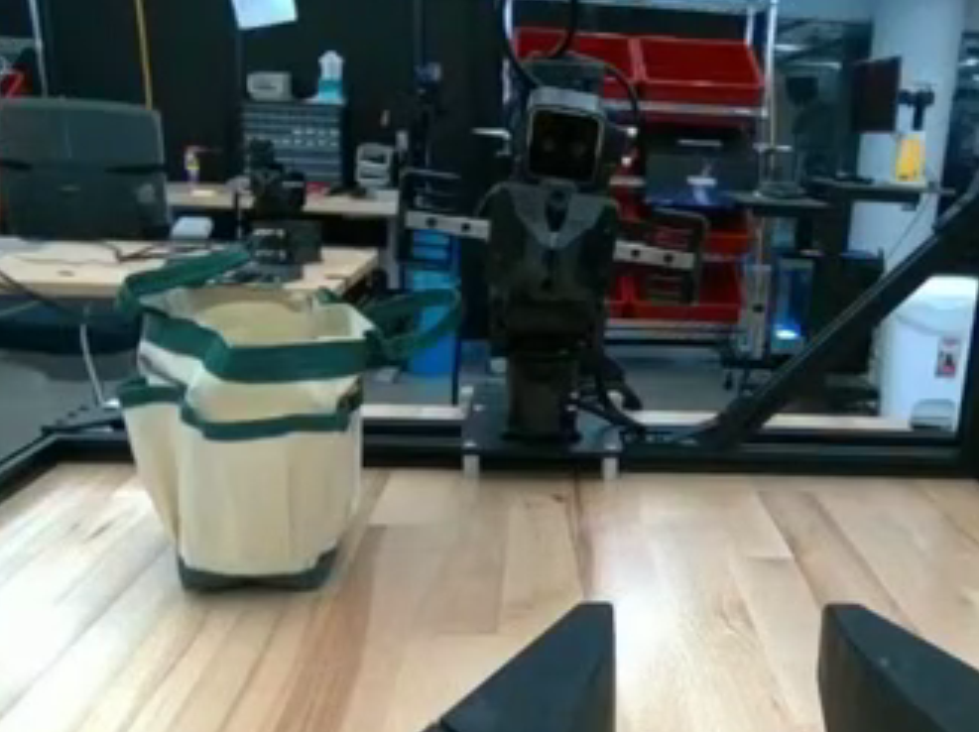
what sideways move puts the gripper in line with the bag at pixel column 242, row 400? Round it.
8 inches left

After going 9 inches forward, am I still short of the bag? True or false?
True

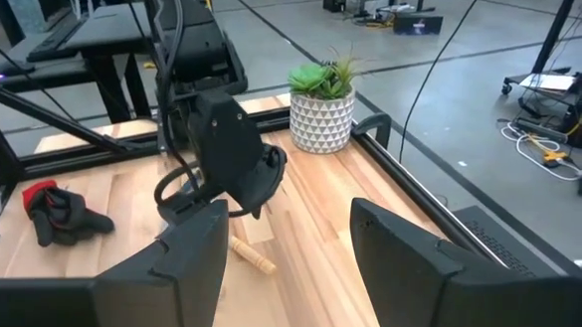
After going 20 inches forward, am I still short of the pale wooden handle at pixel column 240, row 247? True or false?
False

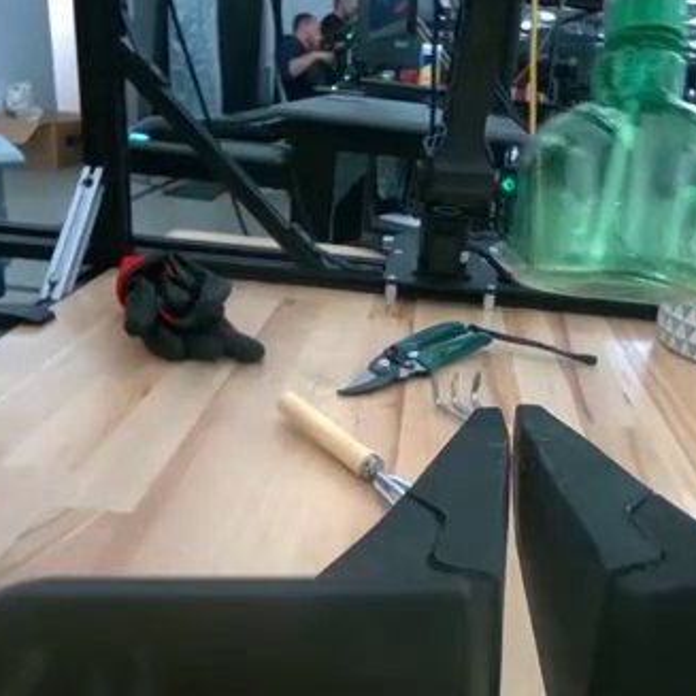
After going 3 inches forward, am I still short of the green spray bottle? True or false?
True

